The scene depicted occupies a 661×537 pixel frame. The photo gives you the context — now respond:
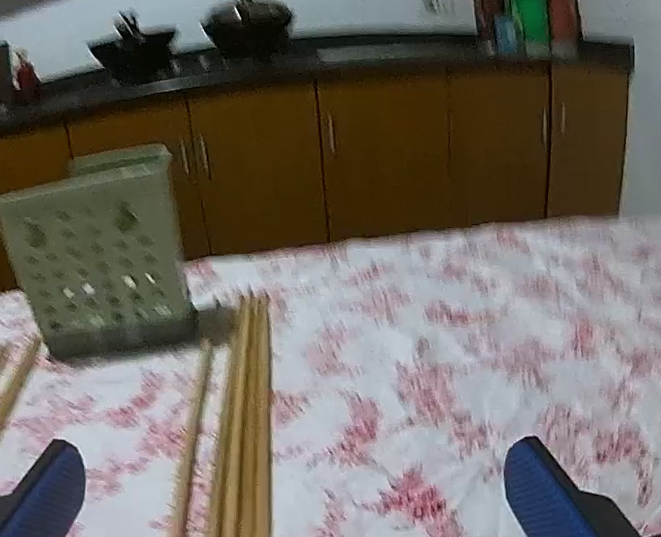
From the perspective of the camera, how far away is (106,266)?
0.351 meters

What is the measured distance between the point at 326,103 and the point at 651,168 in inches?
46.83

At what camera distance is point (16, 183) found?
4.514ft

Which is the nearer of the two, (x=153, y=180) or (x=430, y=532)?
(x=430, y=532)

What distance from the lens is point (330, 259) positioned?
516 millimetres

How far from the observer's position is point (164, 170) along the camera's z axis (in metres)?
0.331

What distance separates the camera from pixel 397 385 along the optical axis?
12.91 inches

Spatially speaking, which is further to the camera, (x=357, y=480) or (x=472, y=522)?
(x=357, y=480)

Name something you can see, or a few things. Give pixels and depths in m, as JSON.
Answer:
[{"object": "floral-clothed table", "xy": [590, 361], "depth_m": 0.332}, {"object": "pale green perforated utensil holder", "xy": [101, 270], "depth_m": 0.350}]

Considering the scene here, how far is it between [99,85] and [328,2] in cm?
94.7

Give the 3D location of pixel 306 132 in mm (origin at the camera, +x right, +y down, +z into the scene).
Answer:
(-69, -409, 1495)

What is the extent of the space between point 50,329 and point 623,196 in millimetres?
1998

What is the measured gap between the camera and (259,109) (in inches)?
56.85

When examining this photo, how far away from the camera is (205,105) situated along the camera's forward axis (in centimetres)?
141.0

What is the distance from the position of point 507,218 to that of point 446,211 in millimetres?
244

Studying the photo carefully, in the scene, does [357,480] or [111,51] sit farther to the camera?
[111,51]

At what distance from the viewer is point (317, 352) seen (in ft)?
1.215

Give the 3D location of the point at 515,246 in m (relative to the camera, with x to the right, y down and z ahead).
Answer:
(0.201, -0.026, 0.529)
